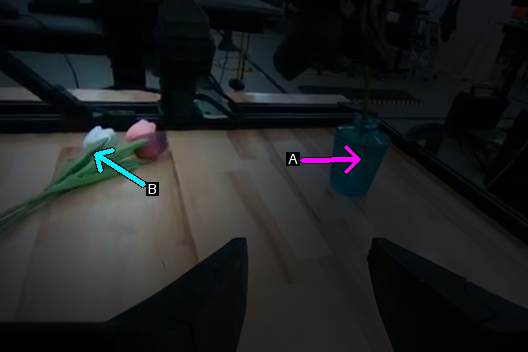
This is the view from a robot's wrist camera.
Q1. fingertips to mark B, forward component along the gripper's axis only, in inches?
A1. Around 11.8 inches.

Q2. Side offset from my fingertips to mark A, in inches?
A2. Right: 3.4 inches.

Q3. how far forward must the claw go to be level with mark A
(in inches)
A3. Around 12.7 inches.

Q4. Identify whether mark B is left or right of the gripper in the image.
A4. Left.

